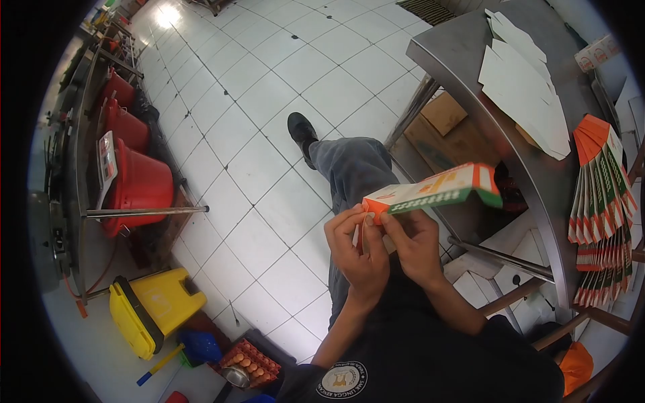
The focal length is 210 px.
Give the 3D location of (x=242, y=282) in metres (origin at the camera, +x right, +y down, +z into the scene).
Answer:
(-0.610, 0.487, 1.039)

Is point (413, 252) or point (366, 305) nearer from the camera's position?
point (413, 252)

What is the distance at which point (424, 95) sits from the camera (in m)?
0.377

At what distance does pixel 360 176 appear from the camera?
1.196ft

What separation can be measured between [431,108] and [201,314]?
5.918 ft

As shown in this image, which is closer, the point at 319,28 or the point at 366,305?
the point at 366,305

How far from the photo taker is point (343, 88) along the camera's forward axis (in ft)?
3.431

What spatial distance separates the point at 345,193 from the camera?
15.83 inches

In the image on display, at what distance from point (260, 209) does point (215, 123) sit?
648 mm

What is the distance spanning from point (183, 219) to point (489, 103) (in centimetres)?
130.3

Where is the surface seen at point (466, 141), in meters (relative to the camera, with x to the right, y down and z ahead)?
(0.442, -0.213, 0.635)

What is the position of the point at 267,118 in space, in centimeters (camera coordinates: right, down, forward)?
(-43.8, -45.5, 103.2)

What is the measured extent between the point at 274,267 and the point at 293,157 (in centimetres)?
59.8

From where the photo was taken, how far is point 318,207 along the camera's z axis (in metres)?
0.999

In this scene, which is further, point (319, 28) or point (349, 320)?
point (319, 28)

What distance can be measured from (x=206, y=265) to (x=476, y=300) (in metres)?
1.545

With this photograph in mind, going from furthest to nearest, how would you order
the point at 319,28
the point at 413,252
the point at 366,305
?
the point at 319,28 > the point at 366,305 > the point at 413,252

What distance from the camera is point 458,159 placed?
64.5 cm

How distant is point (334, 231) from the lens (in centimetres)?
25.8

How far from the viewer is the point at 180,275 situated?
39.41 inches

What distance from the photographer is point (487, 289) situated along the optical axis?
0.751m

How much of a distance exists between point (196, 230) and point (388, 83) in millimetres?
1480

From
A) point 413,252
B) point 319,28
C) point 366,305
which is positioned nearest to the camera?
point 413,252
